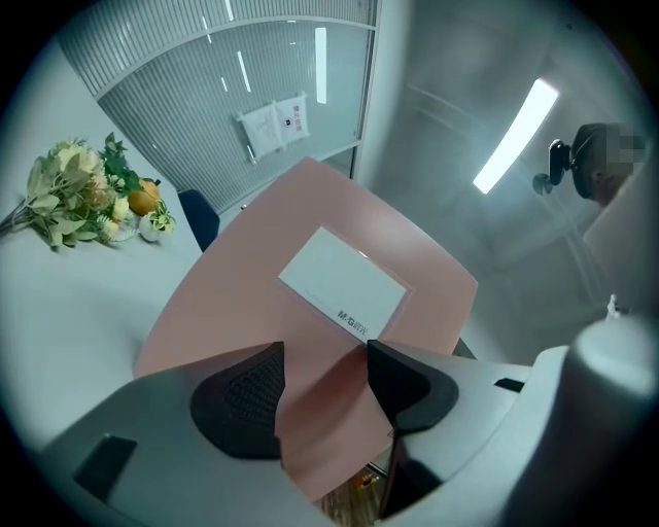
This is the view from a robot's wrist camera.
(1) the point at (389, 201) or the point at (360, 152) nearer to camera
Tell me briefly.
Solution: The point at (360, 152), I think.
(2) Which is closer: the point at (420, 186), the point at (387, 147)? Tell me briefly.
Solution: It looks like the point at (387, 147) is nearer.
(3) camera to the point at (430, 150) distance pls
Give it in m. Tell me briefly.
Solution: Roughly 1.57m from the viewpoint.
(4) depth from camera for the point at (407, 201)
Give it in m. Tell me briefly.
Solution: Estimated at 2.53m.
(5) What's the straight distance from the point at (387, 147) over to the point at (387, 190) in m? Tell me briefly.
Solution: Straight line: 0.97m.
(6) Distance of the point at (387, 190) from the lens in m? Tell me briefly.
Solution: It's roughly 2.68m from the lens.
